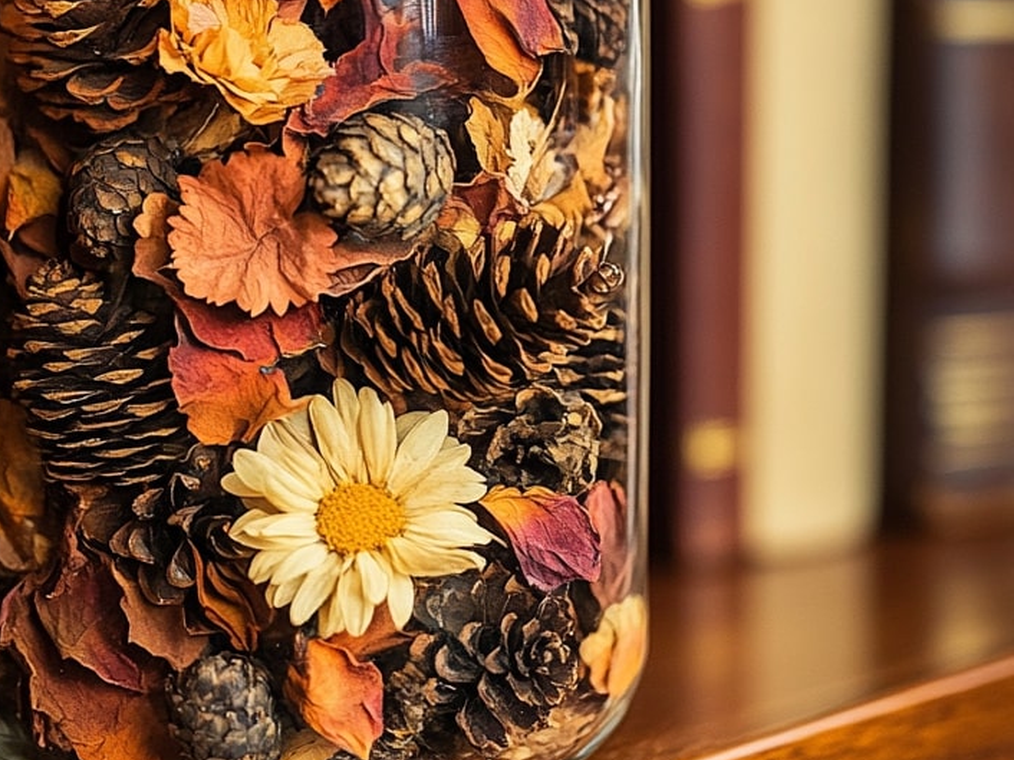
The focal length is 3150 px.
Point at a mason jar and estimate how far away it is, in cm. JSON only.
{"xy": [285, 232], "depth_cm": 46.5}
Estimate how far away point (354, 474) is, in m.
0.470
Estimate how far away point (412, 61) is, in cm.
47.3
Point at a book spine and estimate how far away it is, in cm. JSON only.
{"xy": [817, 71], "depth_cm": 65.1}
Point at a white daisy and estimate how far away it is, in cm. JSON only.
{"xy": [355, 509], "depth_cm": 47.0}
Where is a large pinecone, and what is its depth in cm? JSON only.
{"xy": [491, 319], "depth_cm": 47.4}
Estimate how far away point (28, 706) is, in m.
0.488
